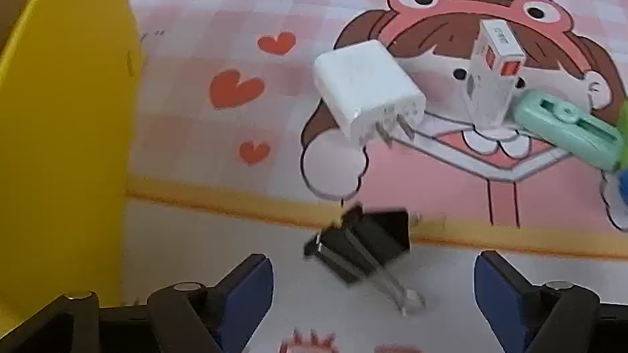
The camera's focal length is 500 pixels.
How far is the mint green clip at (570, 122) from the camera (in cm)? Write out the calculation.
True span ≈ 2.5 cm
Endpoints: (558, 147), (578, 108)
Apparent span = √((578 - 558)² + (147 - 108)²) = 44 px
Depth = focal length · true span / apparent span = 500 · 2.5 / 44 = 28.4 cm
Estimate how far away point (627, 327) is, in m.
0.084
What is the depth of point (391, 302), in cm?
21.2
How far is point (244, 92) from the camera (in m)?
0.290
